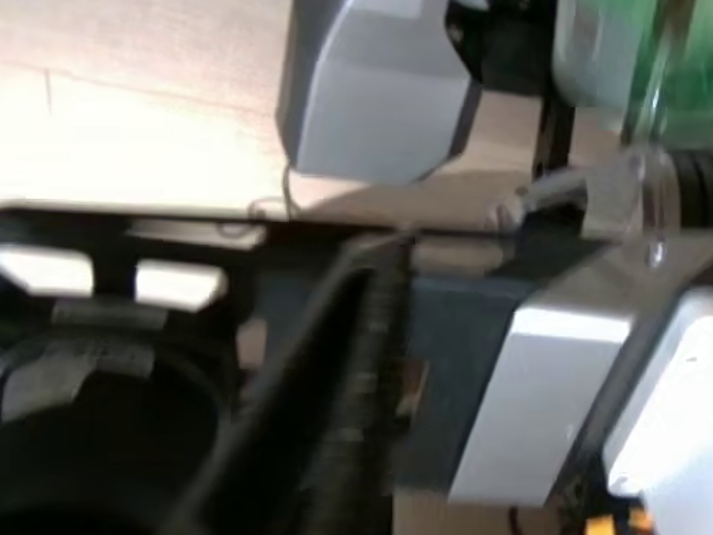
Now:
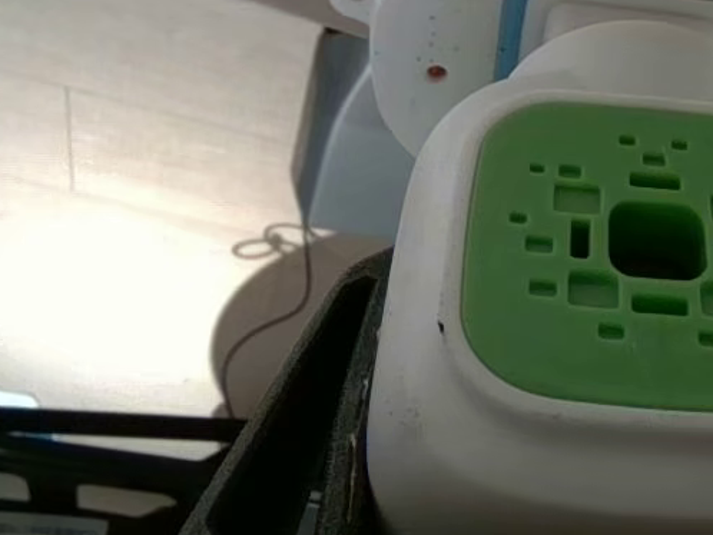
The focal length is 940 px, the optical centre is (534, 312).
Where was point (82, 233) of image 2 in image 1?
hidden
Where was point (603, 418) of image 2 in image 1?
out of view
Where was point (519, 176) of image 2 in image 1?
out of view
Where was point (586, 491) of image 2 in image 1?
out of view
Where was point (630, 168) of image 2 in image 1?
out of view
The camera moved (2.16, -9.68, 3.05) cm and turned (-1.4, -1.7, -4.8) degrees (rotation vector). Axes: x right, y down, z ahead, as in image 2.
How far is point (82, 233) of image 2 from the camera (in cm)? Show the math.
Match in image 1: hidden, so can't triangulate
Depth by eye ≈ 125.3 cm
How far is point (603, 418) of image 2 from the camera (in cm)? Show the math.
Match in image 1: out of view, so can't triangulate
Depth by eye ≈ 7.9 cm
